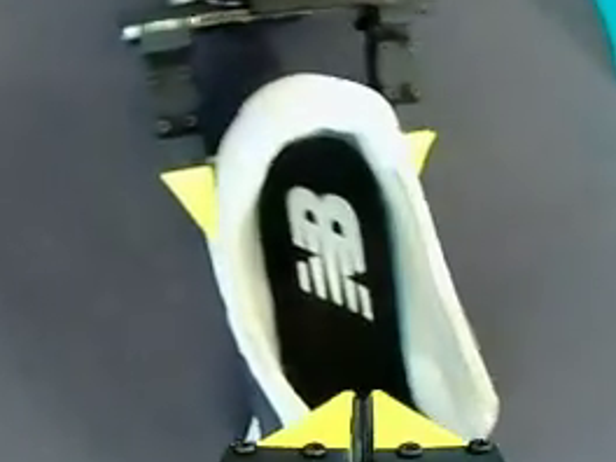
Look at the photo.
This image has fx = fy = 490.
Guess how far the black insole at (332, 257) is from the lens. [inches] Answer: 8.4
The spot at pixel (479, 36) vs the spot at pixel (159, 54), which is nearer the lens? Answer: spot at pixel (159, 54)
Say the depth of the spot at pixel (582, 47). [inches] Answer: 10.9
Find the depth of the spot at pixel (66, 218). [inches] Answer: 9.3
